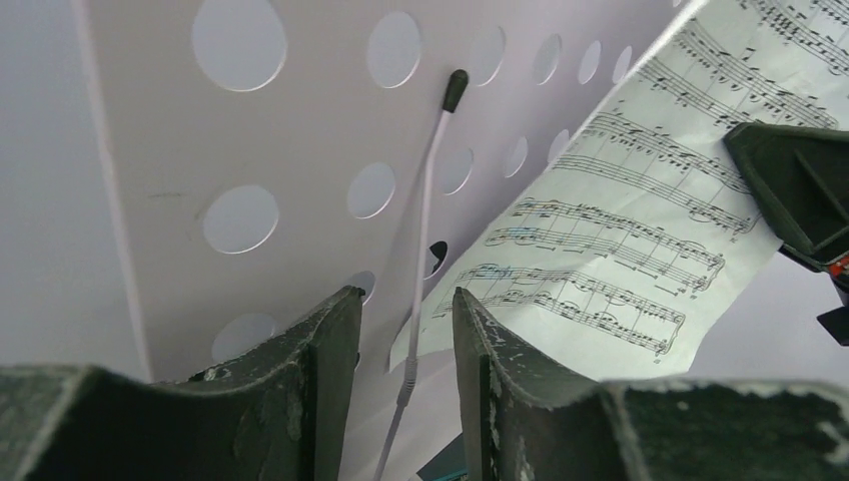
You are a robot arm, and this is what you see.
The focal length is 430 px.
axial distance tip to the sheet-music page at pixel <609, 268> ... 6.8 cm.
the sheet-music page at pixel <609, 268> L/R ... Right.
